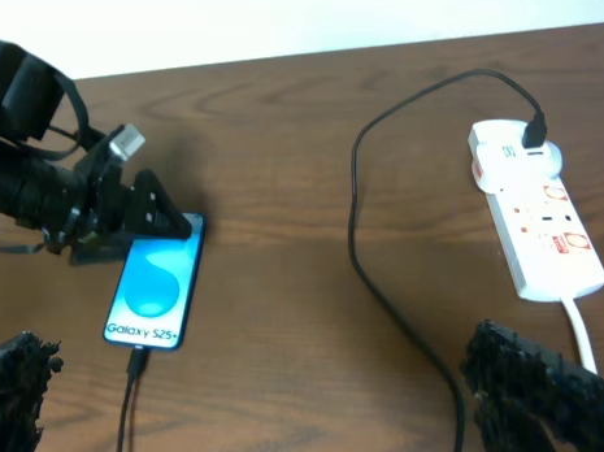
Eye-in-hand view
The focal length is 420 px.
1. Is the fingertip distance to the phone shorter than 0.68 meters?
yes
